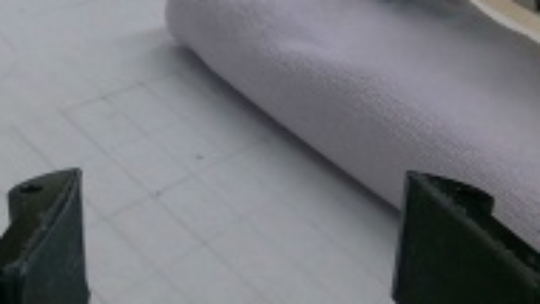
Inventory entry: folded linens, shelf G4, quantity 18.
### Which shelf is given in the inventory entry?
Shelf G4

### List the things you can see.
Folded fabric, two dark gripper fingers, a pale surface with lines

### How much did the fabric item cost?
The photo can't show that.

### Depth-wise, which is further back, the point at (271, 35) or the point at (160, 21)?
The point at (160, 21).

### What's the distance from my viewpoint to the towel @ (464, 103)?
23.5 cm.

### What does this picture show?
A folded or rolled piece of greyish-purple fabric lies on a pale surface marked with faint lines, with two dark gripper fingers at the lower corners.

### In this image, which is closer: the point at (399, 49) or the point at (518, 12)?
The point at (399, 49).

